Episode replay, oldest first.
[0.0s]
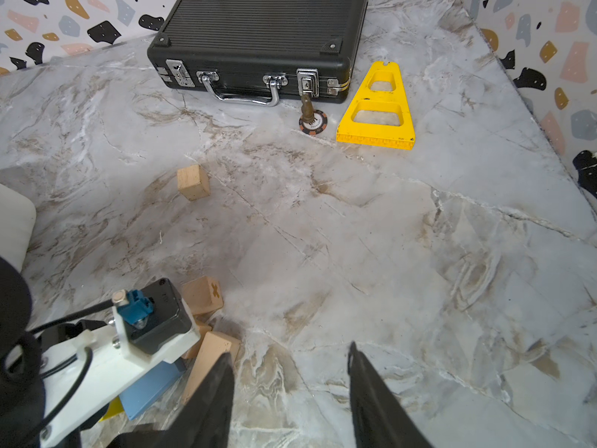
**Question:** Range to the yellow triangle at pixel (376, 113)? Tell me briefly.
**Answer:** Estimated at 34.3cm.

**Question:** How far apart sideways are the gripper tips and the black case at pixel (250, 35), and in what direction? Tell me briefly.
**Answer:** About 6.1cm left.

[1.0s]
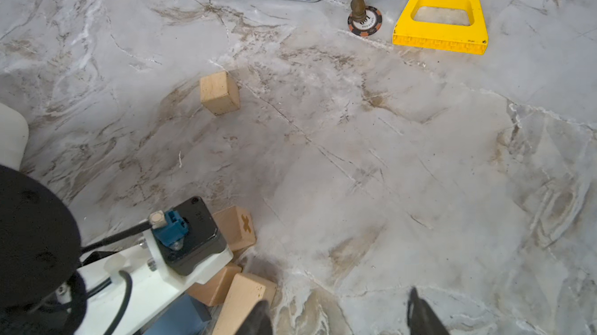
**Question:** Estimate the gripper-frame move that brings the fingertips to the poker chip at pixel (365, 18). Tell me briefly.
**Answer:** Approximately 2.5cm right, 5.5cm up and 30.8cm forward.

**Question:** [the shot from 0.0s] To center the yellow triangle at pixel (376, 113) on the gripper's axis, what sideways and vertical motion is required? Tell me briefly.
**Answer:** Go 11.3cm right and 5.9cm up.

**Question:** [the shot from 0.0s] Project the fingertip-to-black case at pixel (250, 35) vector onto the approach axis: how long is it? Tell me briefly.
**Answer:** Close to 35.3cm.

